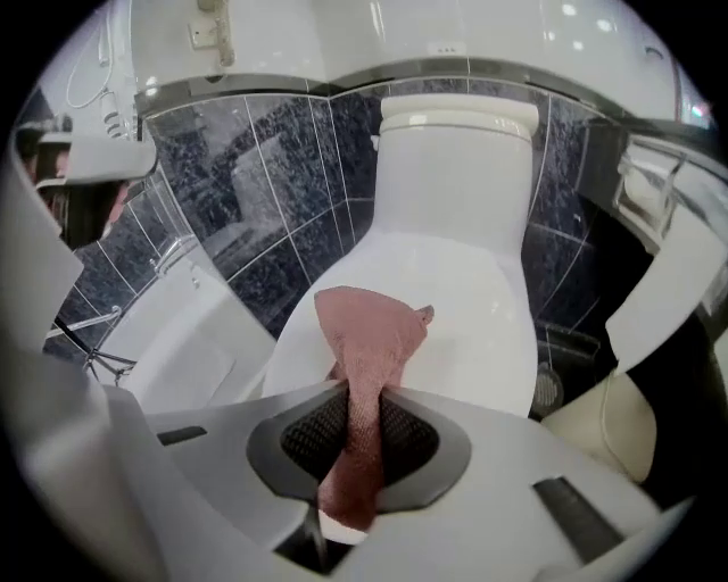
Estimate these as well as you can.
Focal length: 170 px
depth of the point at (x=234, y=314) (metres): 0.406
the point at (x=411, y=227) depth (metres): 0.417
distance between the point at (x=414, y=232) and the point at (x=424, y=289) (metres): 0.217
camera range to the point at (x=290, y=334) (metres): 0.227
more remote of the point at (x=425, y=231) and the point at (x=419, y=262): point at (x=425, y=231)
camera range to the point at (x=414, y=232) (metres): 0.418
